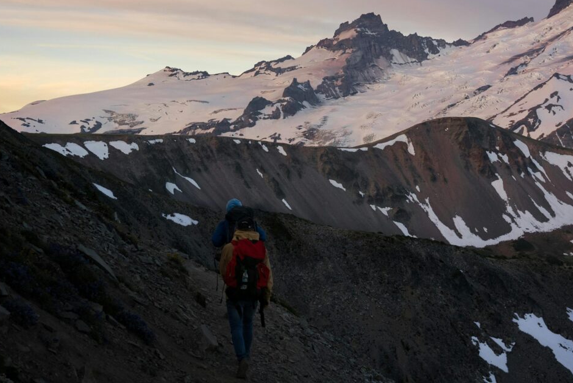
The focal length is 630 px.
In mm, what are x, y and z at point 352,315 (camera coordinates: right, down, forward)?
(6378, 11969, 60525)

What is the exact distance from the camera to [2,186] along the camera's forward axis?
1859 centimetres

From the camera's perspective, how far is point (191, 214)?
67.8 meters

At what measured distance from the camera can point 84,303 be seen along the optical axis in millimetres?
14177

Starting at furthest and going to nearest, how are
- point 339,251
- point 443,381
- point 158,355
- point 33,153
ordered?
point 339,251 > point 443,381 > point 33,153 > point 158,355

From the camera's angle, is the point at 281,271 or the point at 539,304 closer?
the point at 281,271

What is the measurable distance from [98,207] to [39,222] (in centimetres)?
1133

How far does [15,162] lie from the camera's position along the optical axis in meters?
22.4

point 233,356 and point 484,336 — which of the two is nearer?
point 233,356

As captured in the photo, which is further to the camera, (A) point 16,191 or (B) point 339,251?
(B) point 339,251

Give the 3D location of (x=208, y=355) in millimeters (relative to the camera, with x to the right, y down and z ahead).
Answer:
(-2063, 4359, 16632)

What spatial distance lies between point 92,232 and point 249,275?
774cm

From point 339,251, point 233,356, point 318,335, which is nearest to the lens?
point 233,356

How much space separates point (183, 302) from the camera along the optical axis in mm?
19753

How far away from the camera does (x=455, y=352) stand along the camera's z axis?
203 ft

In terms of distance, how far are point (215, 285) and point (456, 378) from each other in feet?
135

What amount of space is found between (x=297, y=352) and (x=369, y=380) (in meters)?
4.61

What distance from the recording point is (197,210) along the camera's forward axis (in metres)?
69.2

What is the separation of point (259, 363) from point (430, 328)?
47.9m

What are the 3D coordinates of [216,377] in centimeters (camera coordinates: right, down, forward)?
(-172, 454, 1534)

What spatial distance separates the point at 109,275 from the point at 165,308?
6.41 feet

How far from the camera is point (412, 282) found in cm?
6799

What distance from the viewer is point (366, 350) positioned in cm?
5784
